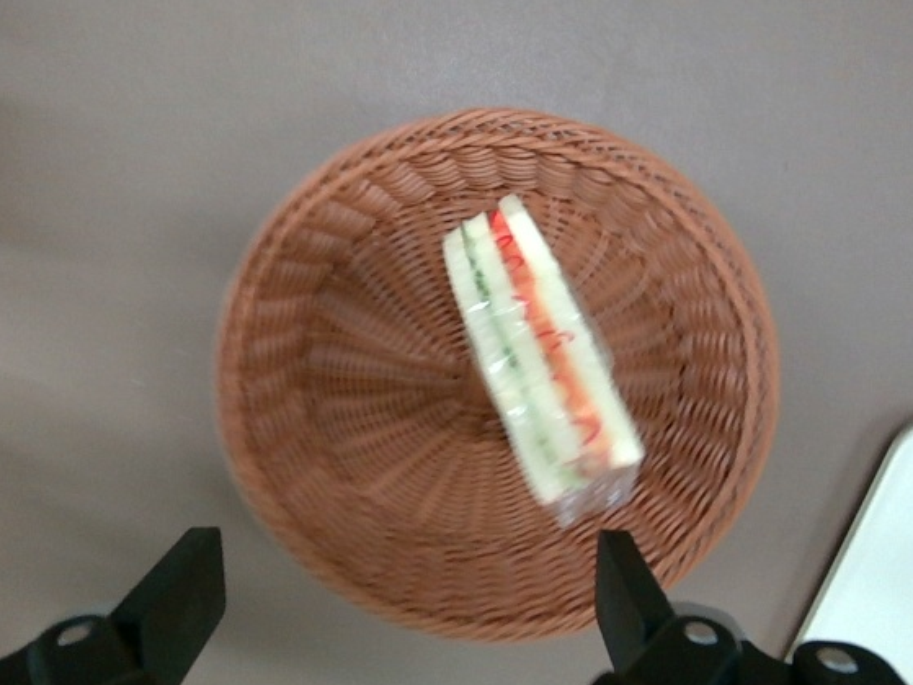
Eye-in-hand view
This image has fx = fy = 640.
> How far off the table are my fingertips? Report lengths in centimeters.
About 22.3 centimeters.
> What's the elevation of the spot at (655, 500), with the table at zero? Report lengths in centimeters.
About 2.7 centimeters.
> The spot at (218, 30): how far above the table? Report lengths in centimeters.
About 0.0 centimeters.
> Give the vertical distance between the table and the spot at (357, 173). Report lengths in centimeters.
About 5.8 centimeters.
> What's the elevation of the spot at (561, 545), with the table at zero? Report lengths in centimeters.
About 1.9 centimeters.
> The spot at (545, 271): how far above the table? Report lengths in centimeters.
About 7.0 centimeters.
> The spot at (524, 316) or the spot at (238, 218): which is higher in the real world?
The spot at (524, 316).
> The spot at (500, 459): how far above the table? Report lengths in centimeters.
About 1.5 centimeters.
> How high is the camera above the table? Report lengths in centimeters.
About 36.7 centimeters.
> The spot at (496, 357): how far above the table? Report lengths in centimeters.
About 9.0 centimeters.
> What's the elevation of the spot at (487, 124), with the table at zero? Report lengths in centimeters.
About 5.5 centimeters.
